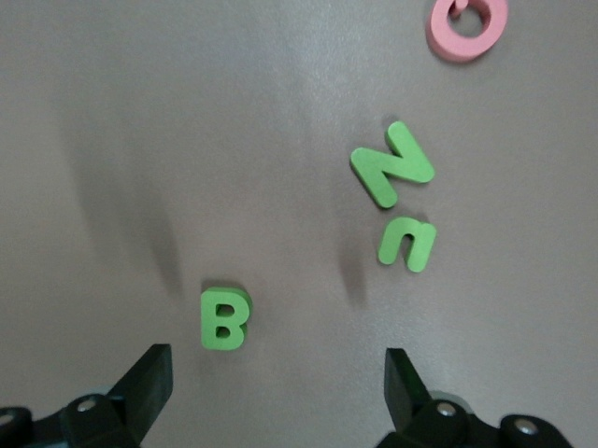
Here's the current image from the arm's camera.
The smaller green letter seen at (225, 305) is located 45 mm from the end effector's fingertips.
